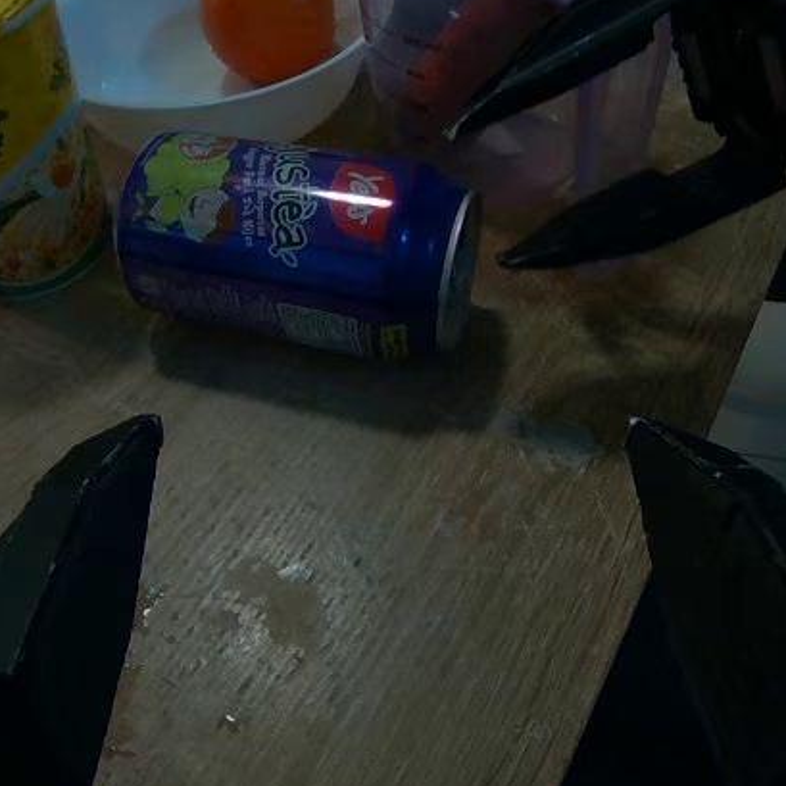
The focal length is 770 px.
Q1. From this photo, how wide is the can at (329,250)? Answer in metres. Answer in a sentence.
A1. The width of the can at (329,250) is 0.062 metres.

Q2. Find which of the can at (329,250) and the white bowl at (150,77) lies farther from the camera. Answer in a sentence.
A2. Ranking the can at (329,250) and the white bowl at (150,77) by depth, the farther comes out as the white bowl.

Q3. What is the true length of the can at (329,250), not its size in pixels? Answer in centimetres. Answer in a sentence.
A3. The longest visible dimension of the can at (329,250) is 11.9 centimetres.

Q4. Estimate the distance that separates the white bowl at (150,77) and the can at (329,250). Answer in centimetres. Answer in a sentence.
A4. Measured in 3D, the distance from the white bowl at (150,77) to the can at (329,250) is 21.1 centimetres.

